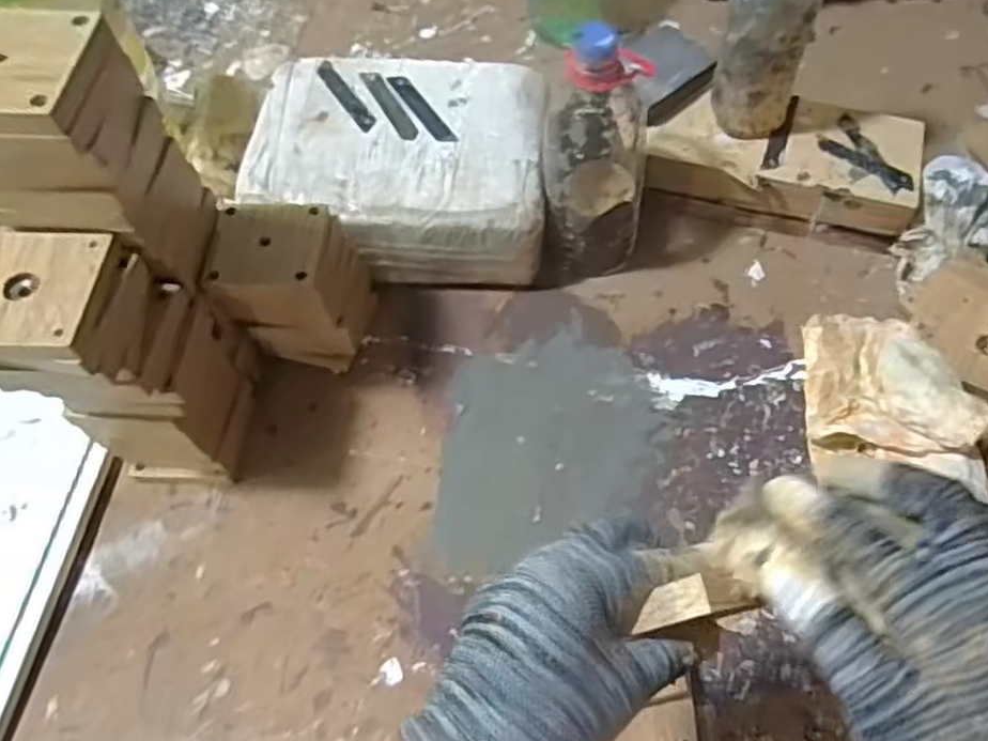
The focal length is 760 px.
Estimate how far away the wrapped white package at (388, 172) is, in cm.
71.2
